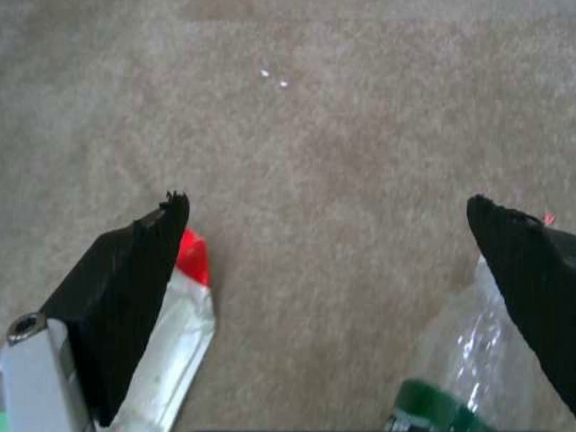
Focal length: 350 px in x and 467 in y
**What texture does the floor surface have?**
Mottled and carpet-like

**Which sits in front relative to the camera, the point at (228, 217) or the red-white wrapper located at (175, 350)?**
The red-white wrapper located at (175, 350).

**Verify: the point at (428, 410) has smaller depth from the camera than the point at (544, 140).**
Yes.

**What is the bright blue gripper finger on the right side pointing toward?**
The gripper finger on the right is black, not bright blue, and it points in toward the middle of the view.

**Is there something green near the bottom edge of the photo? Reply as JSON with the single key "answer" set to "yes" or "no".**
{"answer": "yes"}

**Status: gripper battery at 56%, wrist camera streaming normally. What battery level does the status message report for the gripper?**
The gripper battery is reported at 56%.

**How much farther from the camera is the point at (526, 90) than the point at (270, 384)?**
About 6.4 cm.

